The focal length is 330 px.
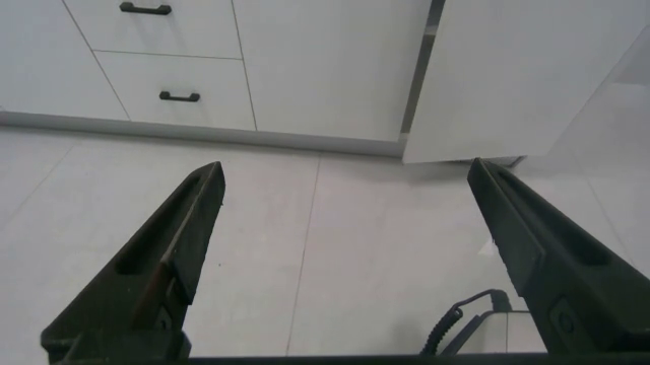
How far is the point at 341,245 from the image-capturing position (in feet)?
2.601

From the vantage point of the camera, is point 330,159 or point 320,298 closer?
point 320,298

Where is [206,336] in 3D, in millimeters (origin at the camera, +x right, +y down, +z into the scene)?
(-232, 291, 650)

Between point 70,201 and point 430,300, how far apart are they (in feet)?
3.037

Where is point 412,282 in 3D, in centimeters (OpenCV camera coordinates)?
(19.4, 20.9, 73.7)

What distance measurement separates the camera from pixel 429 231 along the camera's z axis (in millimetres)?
825

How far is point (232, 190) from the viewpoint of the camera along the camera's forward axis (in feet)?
2.950

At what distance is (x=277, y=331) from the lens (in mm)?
661

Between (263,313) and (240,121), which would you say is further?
(240,121)

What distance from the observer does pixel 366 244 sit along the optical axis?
2.613 ft

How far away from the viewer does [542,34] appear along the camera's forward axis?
0.633m

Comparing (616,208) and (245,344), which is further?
(616,208)

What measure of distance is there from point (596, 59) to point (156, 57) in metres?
0.933

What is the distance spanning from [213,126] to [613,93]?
150.2cm

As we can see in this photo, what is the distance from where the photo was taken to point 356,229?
0.824m

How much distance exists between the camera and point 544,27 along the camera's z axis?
0.619 m

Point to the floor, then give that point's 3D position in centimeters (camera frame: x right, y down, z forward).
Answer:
[335, 253], at (2.5, 15.4, 78.0)

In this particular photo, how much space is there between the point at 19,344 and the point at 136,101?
583 mm
